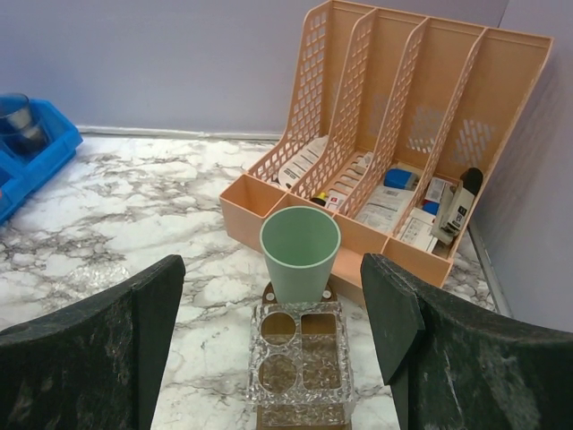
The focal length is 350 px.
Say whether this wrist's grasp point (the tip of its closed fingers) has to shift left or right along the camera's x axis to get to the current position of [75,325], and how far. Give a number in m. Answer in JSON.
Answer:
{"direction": "left", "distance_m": 0.039}

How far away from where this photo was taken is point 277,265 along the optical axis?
14.20 inches

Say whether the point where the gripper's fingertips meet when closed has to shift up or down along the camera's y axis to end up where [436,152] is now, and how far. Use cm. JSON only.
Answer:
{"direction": "up", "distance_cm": 11.8}

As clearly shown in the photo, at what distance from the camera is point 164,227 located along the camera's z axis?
0.599 m

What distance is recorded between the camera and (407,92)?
0.570 metres

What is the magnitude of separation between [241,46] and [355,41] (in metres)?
0.244

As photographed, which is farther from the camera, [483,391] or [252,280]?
[252,280]

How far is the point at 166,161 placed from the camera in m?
0.720

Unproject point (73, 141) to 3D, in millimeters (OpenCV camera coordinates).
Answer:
(-437, -152, 712)

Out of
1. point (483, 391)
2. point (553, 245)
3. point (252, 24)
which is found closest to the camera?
point (483, 391)

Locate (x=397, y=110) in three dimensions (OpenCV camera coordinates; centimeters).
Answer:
(17.7, -17.1, 56.5)

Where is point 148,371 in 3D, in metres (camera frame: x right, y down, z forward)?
(-0.043, 0.048, 0.108)

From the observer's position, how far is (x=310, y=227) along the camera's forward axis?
42.3cm

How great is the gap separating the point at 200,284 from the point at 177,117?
43.2 centimetres

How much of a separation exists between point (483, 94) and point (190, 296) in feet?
1.727

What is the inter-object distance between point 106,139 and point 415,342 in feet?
2.762

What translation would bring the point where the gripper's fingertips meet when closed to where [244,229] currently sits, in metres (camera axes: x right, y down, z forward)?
(-0.059, 0.002, 0.389)

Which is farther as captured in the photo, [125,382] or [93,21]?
[93,21]

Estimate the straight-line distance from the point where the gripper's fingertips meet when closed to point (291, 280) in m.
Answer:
0.234

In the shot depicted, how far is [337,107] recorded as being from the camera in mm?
556

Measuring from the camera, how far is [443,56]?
1.714ft

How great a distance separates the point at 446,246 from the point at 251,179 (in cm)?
31.6

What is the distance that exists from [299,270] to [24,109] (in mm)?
606

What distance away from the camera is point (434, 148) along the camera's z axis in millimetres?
500

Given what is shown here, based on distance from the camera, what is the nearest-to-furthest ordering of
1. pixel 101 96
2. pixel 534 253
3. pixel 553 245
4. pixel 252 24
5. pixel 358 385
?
1. pixel 358 385
2. pixel 553 245
3. pixel 534 253
4. pixel 252 24
5. pixel 101 96

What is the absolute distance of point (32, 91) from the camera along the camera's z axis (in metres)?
0.762

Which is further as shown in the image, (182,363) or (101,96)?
(101,96)
